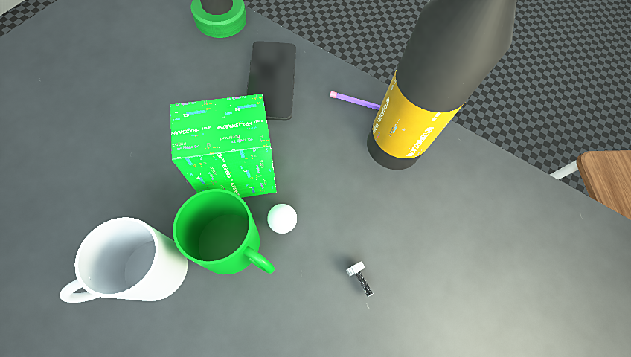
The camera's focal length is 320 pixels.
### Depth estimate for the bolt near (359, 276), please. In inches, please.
~16.5 inches

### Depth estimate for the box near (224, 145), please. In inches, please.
~13.3 inches

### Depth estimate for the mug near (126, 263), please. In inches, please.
~16.3 inches

